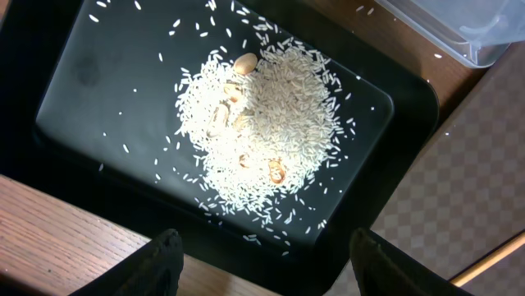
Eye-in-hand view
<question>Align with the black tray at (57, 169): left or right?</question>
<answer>left</answer>
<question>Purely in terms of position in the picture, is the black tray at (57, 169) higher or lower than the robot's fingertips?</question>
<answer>higher</answer>
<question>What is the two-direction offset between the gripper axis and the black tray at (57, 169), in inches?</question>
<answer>left by 6.1 in; down by 1.2 in</answer>
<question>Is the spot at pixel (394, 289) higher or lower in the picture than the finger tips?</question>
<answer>lower</answer>
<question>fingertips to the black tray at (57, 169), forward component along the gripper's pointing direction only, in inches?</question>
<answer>4.0 in</answer>
